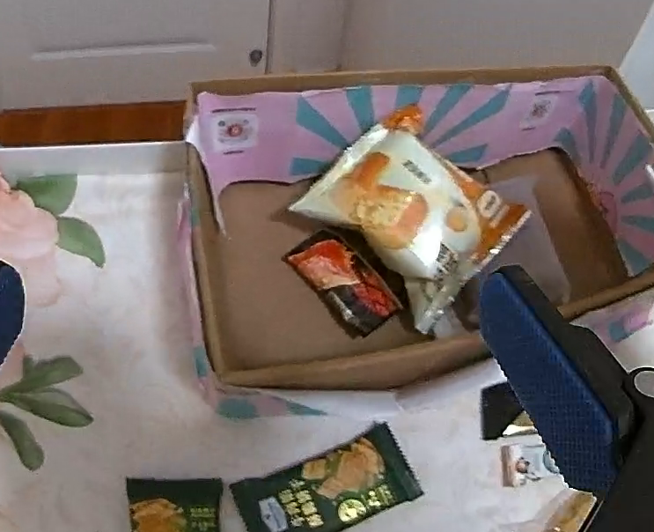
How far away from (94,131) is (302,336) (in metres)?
1.185

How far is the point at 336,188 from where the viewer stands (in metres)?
0.326

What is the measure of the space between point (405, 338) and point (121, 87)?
1222mm

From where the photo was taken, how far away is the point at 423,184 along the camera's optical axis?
12.47 inches

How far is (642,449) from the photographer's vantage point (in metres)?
0.066

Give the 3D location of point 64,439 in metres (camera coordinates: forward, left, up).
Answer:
(0.281, 0.145, -0.111)

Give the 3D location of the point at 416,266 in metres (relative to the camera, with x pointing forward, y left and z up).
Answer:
(0.314, -0.052, -0.002)

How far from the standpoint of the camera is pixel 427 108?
0.340 meters

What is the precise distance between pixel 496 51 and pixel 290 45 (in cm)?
77.8

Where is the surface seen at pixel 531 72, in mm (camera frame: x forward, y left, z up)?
(333, -142, 122)

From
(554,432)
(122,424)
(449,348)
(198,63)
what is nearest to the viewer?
(554,432)

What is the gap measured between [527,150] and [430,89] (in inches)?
5.08

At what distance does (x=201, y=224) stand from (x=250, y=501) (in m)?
0.158

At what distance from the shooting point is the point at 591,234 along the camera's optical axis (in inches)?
15.54

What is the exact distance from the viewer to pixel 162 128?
132.8 centimetres

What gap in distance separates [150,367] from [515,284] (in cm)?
25.8

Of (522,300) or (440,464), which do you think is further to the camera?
(440,464)

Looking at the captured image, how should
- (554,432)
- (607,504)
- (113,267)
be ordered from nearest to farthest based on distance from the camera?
(607,504), (554,432), (113,267)

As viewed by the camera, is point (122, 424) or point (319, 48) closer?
point (122, 424)

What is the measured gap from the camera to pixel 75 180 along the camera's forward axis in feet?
1.162

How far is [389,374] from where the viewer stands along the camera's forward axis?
24.7cm

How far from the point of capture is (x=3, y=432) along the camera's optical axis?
27.4 cm
